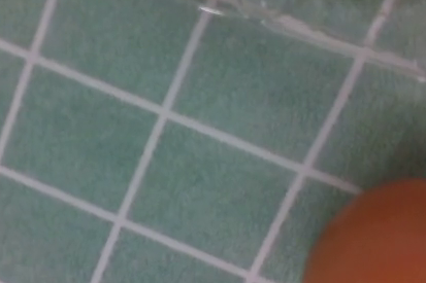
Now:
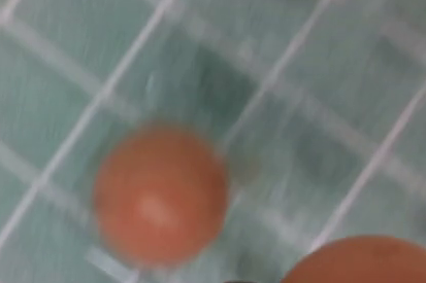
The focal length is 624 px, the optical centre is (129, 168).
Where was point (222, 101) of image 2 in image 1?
out of view
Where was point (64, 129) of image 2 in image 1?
out of view
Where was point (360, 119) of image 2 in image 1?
out of view
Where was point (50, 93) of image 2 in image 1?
out of view
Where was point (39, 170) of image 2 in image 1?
out of view
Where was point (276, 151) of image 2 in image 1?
out of view
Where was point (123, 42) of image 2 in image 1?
out of view
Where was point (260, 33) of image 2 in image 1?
out of view
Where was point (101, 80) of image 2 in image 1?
out of view
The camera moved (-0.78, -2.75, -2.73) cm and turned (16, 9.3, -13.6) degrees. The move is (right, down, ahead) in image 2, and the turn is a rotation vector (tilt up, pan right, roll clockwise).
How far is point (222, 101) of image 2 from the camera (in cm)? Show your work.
Same point in image 1: out of view, so can't triangulate
Depth ≈ 23.5 cm
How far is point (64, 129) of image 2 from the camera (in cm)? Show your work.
Same point in image 1: out of view, so can't triangulate
Depth ≈ 23.7 cm
